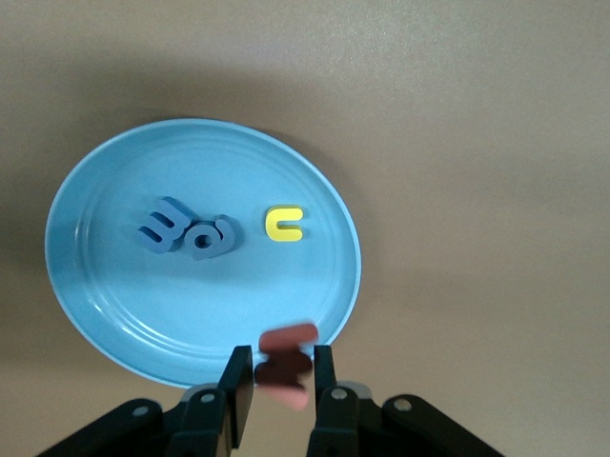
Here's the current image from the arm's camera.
Input: How far away does the yellow letter seen at (271, 225) sit from the point where this was shot? [mm] Just the number.
Output: 240
Input: How far away does the red letter seen at (283, 367) sit from the point where this was shot? [mm] Just the number.
Output: 146
Input: How far away does point (570, 47) sit from the point where this was shot? [mm] Just the number.
Output: 217
Input: How far away does point (439, 73) sit from the point where this was shot? [mm] Just the number.
Output: 219
Input: How far away does point (142, 251) sit from the point where this was shot? [mm] Just the number.
Output: 250
Input: How far away does point (244, 349) sit from the point where this was shot? [mm] Just the number.
Output: 154
